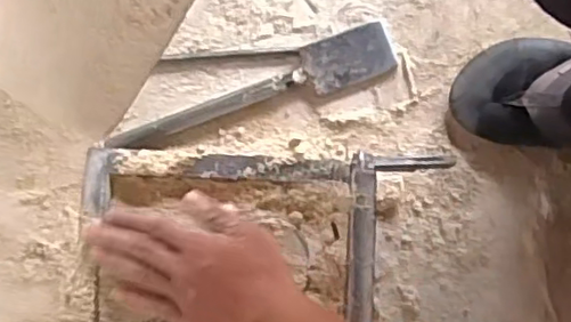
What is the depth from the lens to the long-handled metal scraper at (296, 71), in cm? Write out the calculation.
Opposite edges: (104, 141), (398, 61)
True size across the line of sight ≈ 31.3 cm
Size in pixels = √((398 - 104)² + (141 - 61)²) = 305 px
Focal length ≈ 680 px
Distance = focal length · true size / size in pixels = 680 · 31.3 / 305 = 69.8 cm
